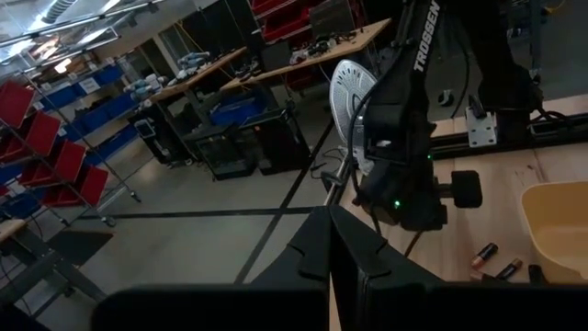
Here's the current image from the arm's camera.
pixel [514, 46] depth estimate (cm) = 275
range pixel [96, 145] to pixel [228, 253] (cm) = 337
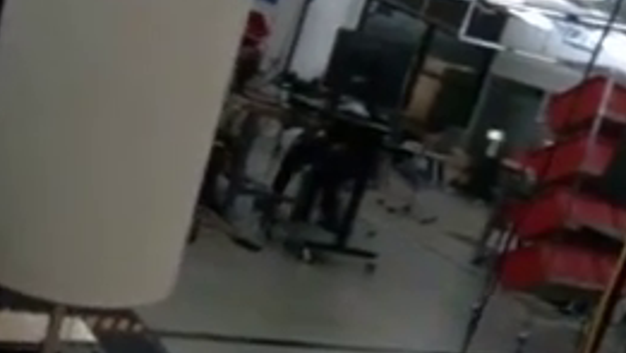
pixel [334, 116] depth estimate (cm) = 485
range pixel [555, 80] to pixel [363, 238] (cm) = 174
